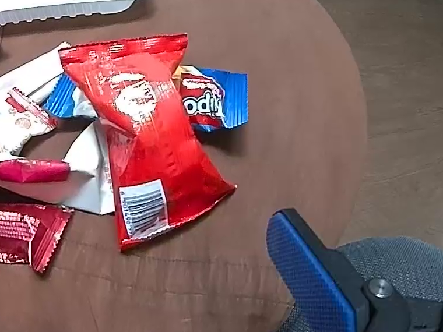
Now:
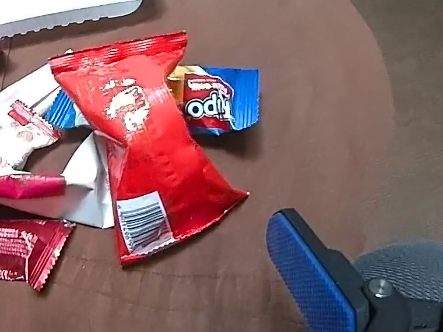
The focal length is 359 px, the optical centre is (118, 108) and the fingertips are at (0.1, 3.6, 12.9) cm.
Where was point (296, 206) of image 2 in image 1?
[295, 206]
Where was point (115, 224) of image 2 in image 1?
[116, 210]
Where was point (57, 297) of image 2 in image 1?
[59, 280]
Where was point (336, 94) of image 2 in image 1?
[318, 101]
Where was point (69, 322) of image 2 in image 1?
[71, 306]
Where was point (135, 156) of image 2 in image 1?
[142, 146]
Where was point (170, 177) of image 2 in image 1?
[171, 167]
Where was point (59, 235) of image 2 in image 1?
[59, 220]
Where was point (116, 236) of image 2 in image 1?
[116, 221]
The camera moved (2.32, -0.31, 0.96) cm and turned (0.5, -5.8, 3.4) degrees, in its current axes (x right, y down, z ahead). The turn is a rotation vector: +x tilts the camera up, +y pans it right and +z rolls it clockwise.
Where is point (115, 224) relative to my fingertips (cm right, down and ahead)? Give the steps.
Match in image 1: (116, 210)
Lens distortion: small
Corrected for the turn = (116, 210) rotated by (-0.5, 5.8, -3.4) degrees = (159, 213)
Parallax in x = 159 − 115 = 44 px
Pixels from centre = 159 − 118 = 41 px
Depth = (focal length × move right − pixels from centre × move ahead) ÷ parallax = (359 × 2.32 − 41 × 0.96) ÷ 44 = (832.88 − 39.36) ÷ 44 = 793.52 ÷ 44 = 18.0 cm
Right of the camera ≈ -0.2 cm
Down from the camera ≈ 6.1 cm
From the fingertips = (right, down, depth) − fingertips = (-0.2, 6.1, 18.0) − (0.1, 3.6, 12.9) = (-0.3, 2.5, 5.1) cm
Would closing now pinch that exact spot? no
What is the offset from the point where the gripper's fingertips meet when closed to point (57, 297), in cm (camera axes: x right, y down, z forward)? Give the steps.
Match in image 1: (59, 280)
Lens distortion: large, but it has little effect on this depth
Corrected for the turn = (59, 280) rotated by (-0.5, 5.8, -3.4) degrees = (106, 284)
Parallax in x = 106 − 57 = 49 px
Pixels from centre = 106 − 118 = -12 px
Depth = (focal length × move right − pixels from centre × move ahead) ÷ parallax = (359 × 2.32 − (-12) × 0.96) ÷ 49 = (832.88 − (-11.52)) ÷ 49 = 844.4 ÷ 49 = 17.2 cm
Right of the camera ≈ -3.3 cm
Down from the camera ≈ 10.2 cm
From the fingertips = (right, down, depth) − fingertips = (-3.3, 10.2, 17.2) − (0.1, 3.6, 12.9) = (-3.4, 6.6, 4.3) cm
Would closing now pinch that exact spot? no
